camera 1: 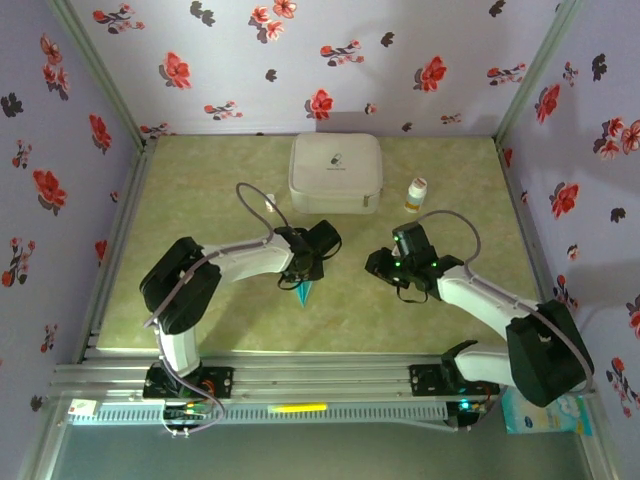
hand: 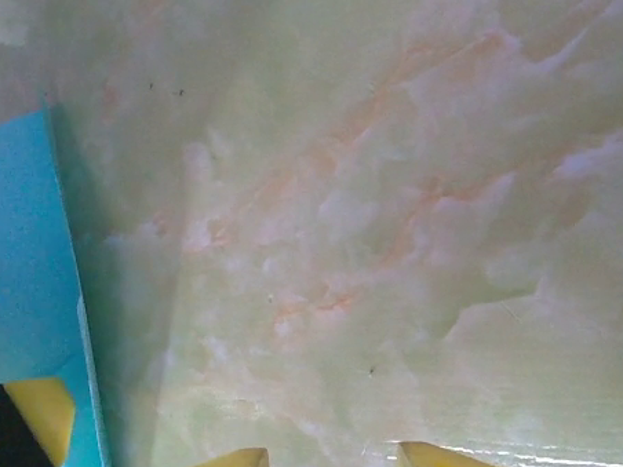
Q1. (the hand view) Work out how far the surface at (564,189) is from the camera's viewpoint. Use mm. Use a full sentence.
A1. The surface at (564,189) lies at roughly 120 mm from the camera.

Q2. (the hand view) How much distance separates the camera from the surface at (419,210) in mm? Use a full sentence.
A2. The z-distance from the camera to the surface at (419,210) is 142 mm.

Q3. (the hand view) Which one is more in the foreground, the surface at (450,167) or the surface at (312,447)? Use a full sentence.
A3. Of the surface at (450,167) and the surface at (312,447), the one in front from the camera's view is the surface at (450,167).

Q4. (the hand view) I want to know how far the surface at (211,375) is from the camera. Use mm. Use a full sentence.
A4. The surface at (211,375) has a depth from the camera of 194 mm.

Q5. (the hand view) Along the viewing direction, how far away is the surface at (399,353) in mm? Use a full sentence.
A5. The surface at (399,353) sits 148 mm from the camera.

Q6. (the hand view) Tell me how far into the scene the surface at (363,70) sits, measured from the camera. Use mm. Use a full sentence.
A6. Looking through the camera, the surface at (363,70) is about 149 mm away.

